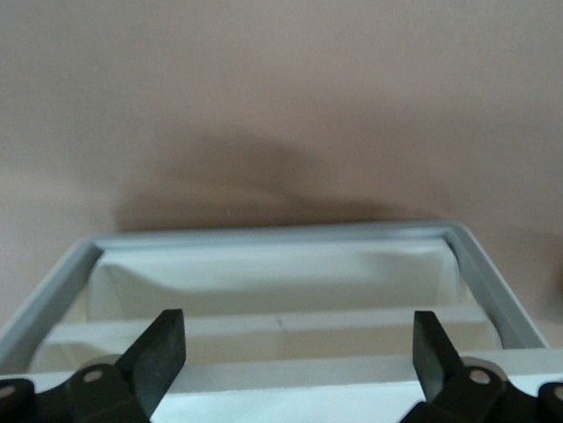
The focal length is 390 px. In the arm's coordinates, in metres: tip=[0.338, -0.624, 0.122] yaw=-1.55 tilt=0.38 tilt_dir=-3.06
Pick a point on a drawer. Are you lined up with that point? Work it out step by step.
Drawer: pixel (280, 287)
Spot straight below the gripper: (304, 190)
Gap right in the image ≈ -0.021 m
Gap up in the image ≈ -0.075 m
Image right, in the arm's axes = (cos(yaw), sin(yaw)) = (cos(-1.55), sin(-1.55)) = (0.021, -1.000)
Image up, in the arm's axes = (-sin(yaw), cos(yaw)) = (1.000, 0.021)
Move = gap right × image right + gap up × image up = -0.021 × (0.021, -1.000) + (-0.075) × (1.000, 0.021) = (-0.075, 0.019) m
Goal = tip + move = (0.338, -0.624) + (-0.075, 0.019) = (0.263, -0.605) m
Length of the move = √((-0.075)² + 0.019²) = 0.077 m
Lined up (within 0.02 m)? 0.077 ≥ 0.02, so no
